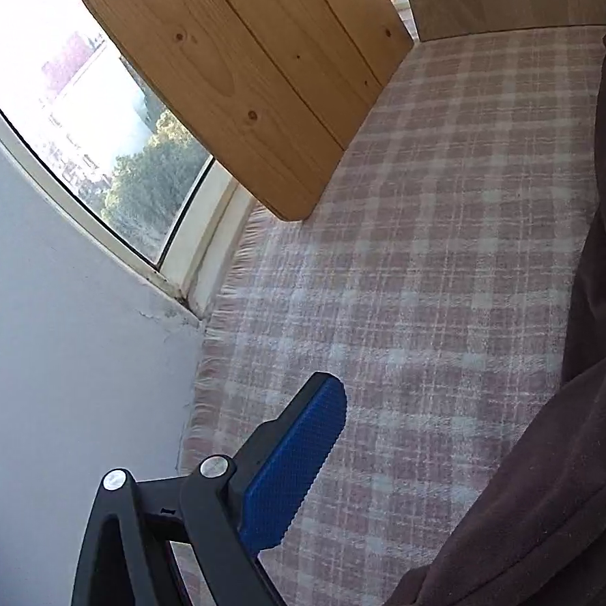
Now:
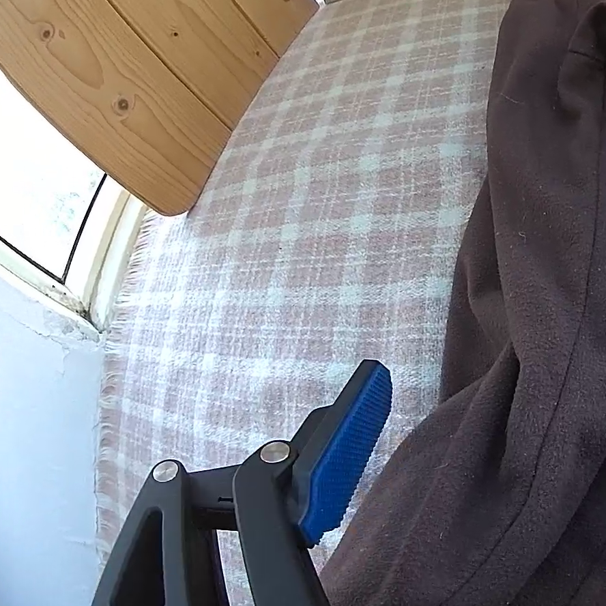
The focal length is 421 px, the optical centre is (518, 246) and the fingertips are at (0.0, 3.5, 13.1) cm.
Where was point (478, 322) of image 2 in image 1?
[598, 323]
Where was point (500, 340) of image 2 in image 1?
out of view
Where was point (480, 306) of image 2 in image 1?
[599, 311]
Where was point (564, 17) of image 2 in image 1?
out of view
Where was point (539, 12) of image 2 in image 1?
out of view
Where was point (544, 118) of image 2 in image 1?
out of view
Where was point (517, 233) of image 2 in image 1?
out of view
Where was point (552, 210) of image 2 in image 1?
out of view
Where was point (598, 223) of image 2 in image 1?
out of view
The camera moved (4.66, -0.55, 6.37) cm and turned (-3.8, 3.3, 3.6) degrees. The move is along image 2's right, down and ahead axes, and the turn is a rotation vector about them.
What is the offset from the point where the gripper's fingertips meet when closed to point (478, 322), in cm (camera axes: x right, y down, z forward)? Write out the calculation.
Match in image 1: (598, 323)
Lens distortion: small
Without the rotation = (598, 323) rotated by (3.8, -3.3, -3.6) degrees = (576, 290)
Parallax in x = 576 - 478 = 98 px
Pixels from centre = 576 - 518 = 58 px
Depth = (focal length · move right - pixels from centre · move ahead) / parallax = (421 · 4.66 - 58 · 6.37) / 98 = (1961.86 - 369.46) / 98 = 1592.4 / 98 = 16.2 cm
Right of the camera = (x - centre x) · depth / focal length = (478 - 518) · 16.2 / 421 = -1.5 cm
Down from the camera = (y - centre y) · depth / focal length = (322 - 246) · 16.2 / 421 = 2.9 cm
From the fingertips = (right, down, depth) - fingertips = (-1.5, 2.9, 16.2) - (0.0, 3.5, 13.1) = (-1.5, -0.6, 3.1) cm
Between the fingers? no
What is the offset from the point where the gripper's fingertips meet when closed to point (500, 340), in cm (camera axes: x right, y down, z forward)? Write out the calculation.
Match in image 1: out of view, so can't triangulate
Estimated depth ≈ 14.4 cm
Right of the camera = (x - centre x) · depth / focal length = (500 - 518) · 14.4 / 421 = -0.6 cm
Down from the camera = (y - centre y) · depth / focal length = (340 - 246) · 14.4 / 421 = 3.2 cm
From the fingertips = (right, down, depth) - fingertips = (-0.6, 3.2, 14.4) - (0.0, 3.5, 13.1) = (-0.6, -0.3, 1.3) cm
Between the fingers? maybe
